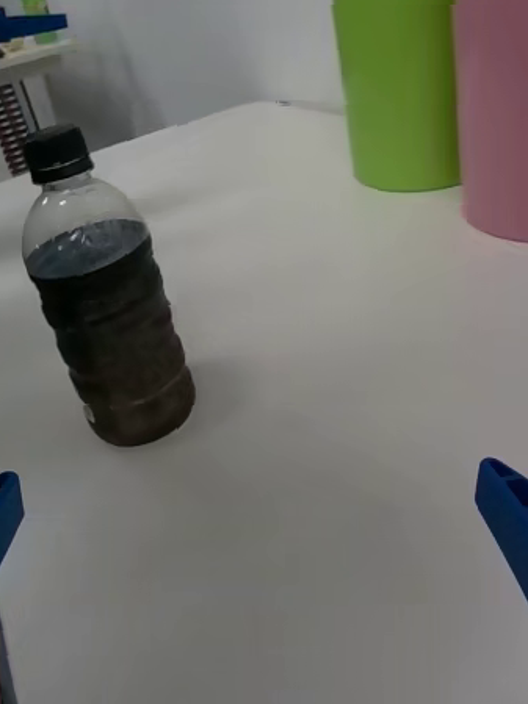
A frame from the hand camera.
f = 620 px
Q: Which sits further from the lens, the spot at pixel (16, 324) or the spot at pixel (314, 548)?
(1) the spot at pixel (314, 548)
(2) the spot at pixel (16, 324)
A: 2
Q: I'd like to know which is nearer the camera: the spot at pixel (325, 615) or the spot at pixel (513, 185).
(1) the spot at pixel (325, 615)
(2) the spot at pixel (513, 185)
A: 1
Q: Could you estimate how much farther the spot at pixel (298, 89) is from the camera than the spot at pixel (406, 653)?
(1) 1429 mm
(2) 735 mm
(3) 2777 mm
A: 2
